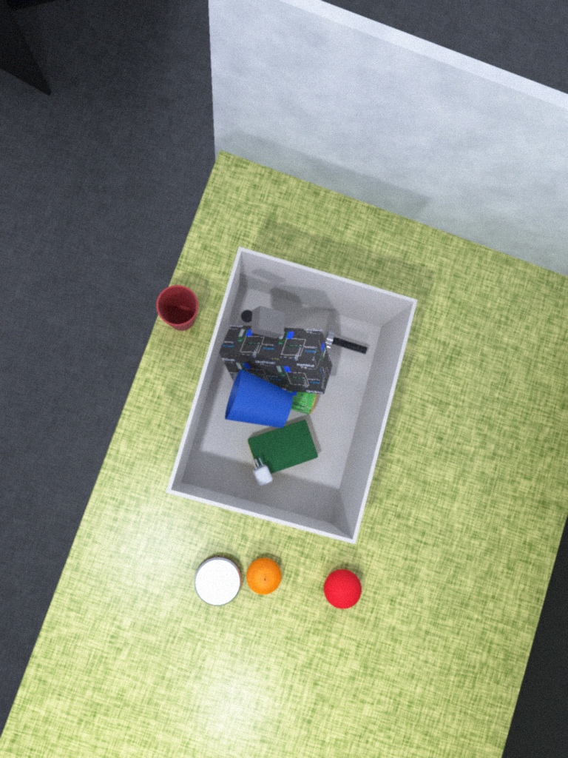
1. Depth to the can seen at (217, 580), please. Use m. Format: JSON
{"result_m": 1.134}
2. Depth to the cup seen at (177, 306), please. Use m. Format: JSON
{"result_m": 1.211}
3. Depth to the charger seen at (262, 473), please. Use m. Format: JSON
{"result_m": 1.117}
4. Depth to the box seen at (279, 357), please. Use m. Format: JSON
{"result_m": 1.041}
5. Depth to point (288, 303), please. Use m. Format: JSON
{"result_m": 1.232}
